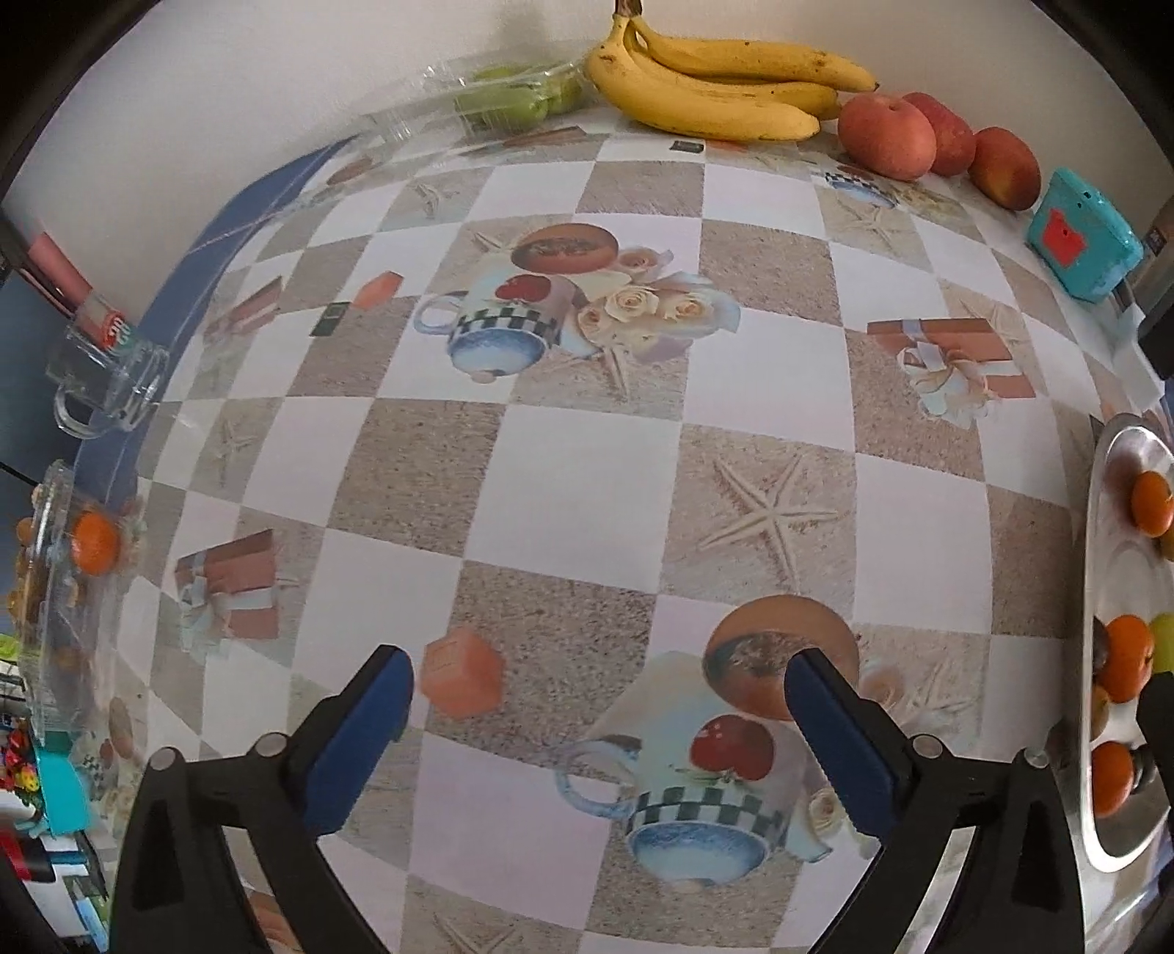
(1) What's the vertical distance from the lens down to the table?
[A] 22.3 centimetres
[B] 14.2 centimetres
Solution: B
